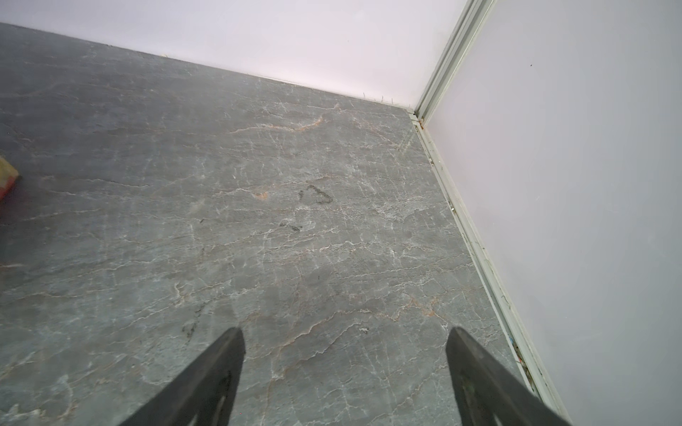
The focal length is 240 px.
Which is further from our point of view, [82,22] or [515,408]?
[82,22]

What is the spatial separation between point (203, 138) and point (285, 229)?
0.646ft

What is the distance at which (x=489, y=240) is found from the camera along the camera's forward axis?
40.5 cm

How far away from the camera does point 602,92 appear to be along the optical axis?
0.286 m

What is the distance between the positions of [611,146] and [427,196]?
22.7 cm

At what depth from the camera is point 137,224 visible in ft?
0.867

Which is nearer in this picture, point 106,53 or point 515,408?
point 515,408

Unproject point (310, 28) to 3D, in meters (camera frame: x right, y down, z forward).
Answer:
(-0.063, -0.323, 0.463)

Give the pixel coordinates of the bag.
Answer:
[7, 177]

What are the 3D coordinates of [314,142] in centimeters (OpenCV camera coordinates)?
(-5.1, -11.0, 43.7)

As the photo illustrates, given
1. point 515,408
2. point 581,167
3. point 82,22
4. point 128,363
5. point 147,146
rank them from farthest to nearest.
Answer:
point 82,22 → point 147,146 → point 581,167 → point 128,363 → point 515,408

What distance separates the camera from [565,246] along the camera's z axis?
0.308 metres

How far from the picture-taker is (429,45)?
0.506 metres

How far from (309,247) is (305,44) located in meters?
0.397

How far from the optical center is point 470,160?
17.89 inches

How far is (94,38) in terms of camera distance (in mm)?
436

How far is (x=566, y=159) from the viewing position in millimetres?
315

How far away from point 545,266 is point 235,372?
39.8 cm
